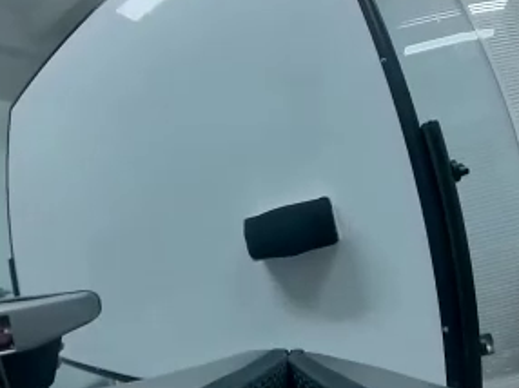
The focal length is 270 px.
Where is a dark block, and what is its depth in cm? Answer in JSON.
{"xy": [293, 229], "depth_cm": 29.0}
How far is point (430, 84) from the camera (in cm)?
118.4
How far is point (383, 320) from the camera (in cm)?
29.0
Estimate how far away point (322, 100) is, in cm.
31.6
